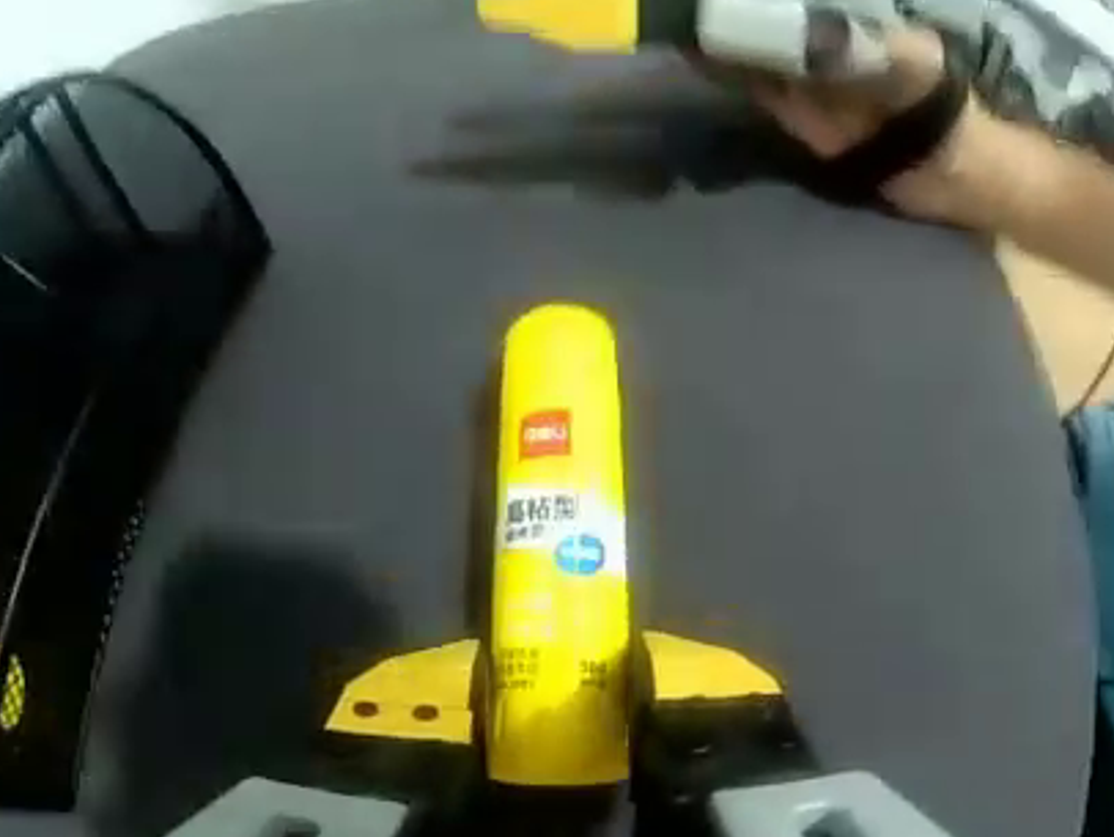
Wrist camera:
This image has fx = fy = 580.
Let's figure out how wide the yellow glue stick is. It's about 2.8 cm across.
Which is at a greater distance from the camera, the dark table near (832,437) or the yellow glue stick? I think the dark table.
